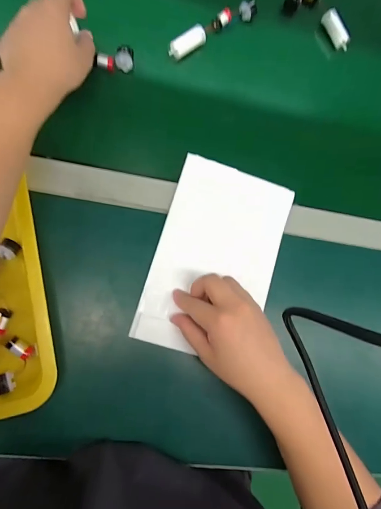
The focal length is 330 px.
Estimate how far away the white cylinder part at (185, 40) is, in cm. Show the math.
Opposite edges: (168, 54), (205, 31)
True size ≈ 5.9 cm
Size in pixels = √((205 − 168)² + (54 − 31)²) = 44 px
Distance = focal length × true size ÷ size in pixels = 330 × 5.9 ÷ 44 = 44.3 cm
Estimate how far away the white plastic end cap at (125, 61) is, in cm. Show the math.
Opposite edges: (125, 45), (125, 73)
True size ≈ 3.7 cm
Size in pixels = 73 − 45 = 28 px
Distance = focal length × true size ÷ size in pixels = 330 × 3.7 ÷ 28 = 43.6 cm
